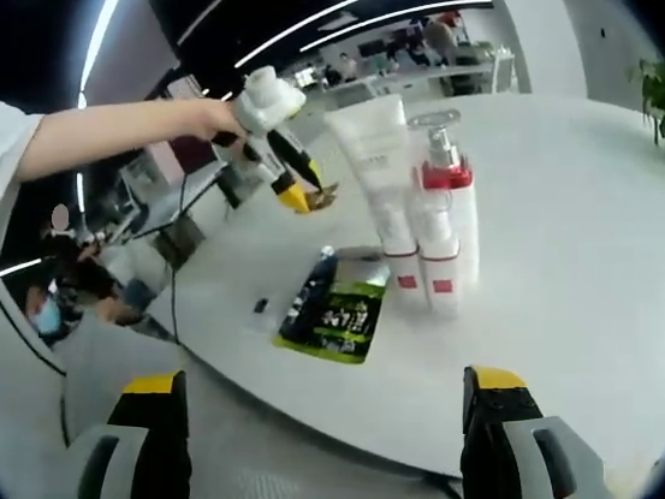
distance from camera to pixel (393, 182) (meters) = 0.192
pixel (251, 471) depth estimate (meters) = 0.160
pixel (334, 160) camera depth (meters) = 0.693
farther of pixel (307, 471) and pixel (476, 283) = pixel (476, 283)
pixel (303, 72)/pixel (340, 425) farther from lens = pixel (303, 72)
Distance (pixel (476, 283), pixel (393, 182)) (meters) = 0.132
